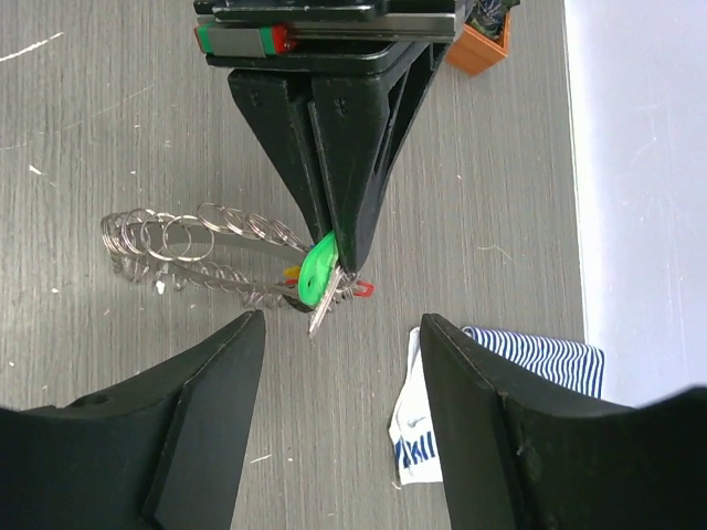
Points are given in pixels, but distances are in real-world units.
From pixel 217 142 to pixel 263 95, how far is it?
0.225m

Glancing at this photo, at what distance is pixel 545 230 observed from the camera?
21.14 inches

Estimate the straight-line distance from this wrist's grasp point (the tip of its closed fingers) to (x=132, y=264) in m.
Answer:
0.212

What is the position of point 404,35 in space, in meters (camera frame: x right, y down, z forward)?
(0.014, -0.059, 0.109)

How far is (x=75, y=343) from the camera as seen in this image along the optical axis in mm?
281

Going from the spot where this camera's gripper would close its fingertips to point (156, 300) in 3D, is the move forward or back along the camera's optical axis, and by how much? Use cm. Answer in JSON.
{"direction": "forward", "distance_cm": 15.8}

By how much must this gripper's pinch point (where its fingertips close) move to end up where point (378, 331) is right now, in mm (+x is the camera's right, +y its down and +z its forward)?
(30, 39, 251)

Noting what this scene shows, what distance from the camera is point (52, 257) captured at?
0.279 m

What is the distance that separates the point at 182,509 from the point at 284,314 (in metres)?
0.279

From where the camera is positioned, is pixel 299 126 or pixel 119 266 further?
pixel 119 266

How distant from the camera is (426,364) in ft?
0.447

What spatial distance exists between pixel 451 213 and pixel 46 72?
362 millimetres

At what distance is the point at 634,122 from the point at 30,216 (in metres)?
0.641

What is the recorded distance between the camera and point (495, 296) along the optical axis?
0.482m

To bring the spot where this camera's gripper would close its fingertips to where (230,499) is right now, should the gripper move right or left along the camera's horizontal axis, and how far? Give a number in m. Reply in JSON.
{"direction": "left", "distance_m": 0.027}

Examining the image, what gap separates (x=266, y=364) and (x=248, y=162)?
6.42 inches

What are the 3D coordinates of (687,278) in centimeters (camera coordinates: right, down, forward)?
(38.7, 1.0, 48.9)

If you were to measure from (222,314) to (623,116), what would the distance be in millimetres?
550

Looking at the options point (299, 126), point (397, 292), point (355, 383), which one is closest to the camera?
point (299, 126)

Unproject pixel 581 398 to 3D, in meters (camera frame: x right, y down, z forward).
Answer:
(0.042, 0.023, 0.077)

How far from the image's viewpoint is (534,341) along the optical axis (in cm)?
48.8

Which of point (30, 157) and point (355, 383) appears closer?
point (30, 157)

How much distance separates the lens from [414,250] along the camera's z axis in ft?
1.410

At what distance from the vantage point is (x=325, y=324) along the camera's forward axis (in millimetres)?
373

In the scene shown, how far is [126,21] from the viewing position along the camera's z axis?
1.027 ft

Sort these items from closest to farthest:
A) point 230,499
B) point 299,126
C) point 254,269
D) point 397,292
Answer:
point 230,499 < point 299,126 < point 254,269 < point 397,292

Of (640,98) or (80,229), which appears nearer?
(80,229)
